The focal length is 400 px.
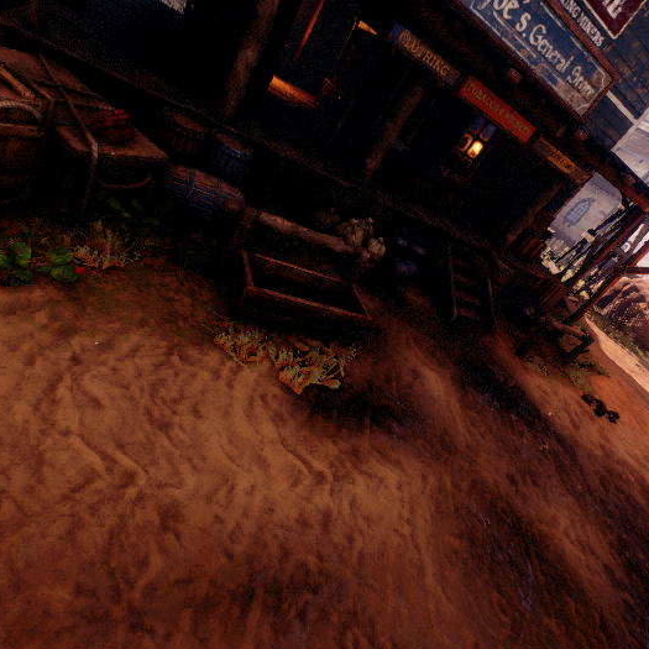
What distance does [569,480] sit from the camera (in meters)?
5.13

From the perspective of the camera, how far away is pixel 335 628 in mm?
2539

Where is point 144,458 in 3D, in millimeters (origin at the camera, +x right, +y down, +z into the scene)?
(-1161, 852, 2701)

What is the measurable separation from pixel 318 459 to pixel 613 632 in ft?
10.1

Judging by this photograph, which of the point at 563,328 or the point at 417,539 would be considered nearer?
the point at 417,539

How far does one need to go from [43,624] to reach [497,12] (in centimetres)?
758

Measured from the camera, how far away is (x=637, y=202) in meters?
8.40

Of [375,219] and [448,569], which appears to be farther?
[375,219]

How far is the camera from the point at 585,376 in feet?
27.6

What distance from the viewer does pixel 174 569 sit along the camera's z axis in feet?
7.70

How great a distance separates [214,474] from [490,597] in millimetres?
2392

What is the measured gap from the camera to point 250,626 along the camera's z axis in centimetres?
233

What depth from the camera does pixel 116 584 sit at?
2.19m

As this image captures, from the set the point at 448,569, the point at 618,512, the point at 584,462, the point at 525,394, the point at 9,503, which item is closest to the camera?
the point at 9,503

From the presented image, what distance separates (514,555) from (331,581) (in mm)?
2002

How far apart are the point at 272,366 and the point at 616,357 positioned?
11971mm

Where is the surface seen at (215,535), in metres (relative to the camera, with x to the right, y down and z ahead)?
(-0.66, 1.29, 2.58)

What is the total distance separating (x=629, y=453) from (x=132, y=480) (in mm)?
7790

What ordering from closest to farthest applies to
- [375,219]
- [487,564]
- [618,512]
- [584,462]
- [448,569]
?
[448,569]
[487,564]
[618,512]
[584,462]
[375,219]

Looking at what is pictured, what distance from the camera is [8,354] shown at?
9.05ft

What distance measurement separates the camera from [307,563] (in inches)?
107

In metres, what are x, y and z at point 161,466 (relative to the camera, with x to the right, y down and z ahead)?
(-1.05, 0.91, 2.71)
